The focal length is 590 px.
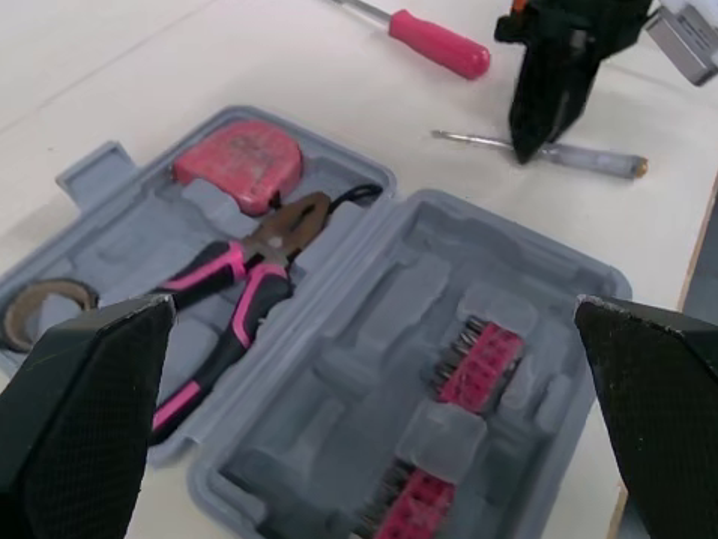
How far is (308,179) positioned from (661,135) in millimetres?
246

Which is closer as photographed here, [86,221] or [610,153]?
[86,221]

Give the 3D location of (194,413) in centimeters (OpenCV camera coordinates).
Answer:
(-6.6, 5.8, 23.5)

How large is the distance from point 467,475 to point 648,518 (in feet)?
0.523

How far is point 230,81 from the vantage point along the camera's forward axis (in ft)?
1.317

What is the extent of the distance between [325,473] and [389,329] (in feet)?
0.234

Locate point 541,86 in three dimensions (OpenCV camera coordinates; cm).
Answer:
(10.1, -10.2, 33.4)

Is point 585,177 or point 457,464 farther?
point 585,177

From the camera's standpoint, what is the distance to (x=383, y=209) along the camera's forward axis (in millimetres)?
315

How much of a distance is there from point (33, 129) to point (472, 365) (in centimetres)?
29.4

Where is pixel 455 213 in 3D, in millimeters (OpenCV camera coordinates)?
(51, -29, 316)

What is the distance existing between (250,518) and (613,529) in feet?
0.466

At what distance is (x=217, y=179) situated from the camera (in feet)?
1.044

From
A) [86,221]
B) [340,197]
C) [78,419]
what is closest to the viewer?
[78,419]

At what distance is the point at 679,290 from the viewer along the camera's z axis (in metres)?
0.320

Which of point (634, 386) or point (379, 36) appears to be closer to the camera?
point (634, 386)

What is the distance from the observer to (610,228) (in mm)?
346

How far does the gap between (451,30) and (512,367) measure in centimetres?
30.9

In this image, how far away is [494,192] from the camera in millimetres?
356

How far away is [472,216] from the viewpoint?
315 mm

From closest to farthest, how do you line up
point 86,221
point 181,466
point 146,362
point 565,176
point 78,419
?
point 78,419
point 146,362
point 181,466
point 86,221
point 565,176

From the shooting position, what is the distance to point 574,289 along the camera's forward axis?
0.302 meters

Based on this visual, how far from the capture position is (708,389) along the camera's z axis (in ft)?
0.238
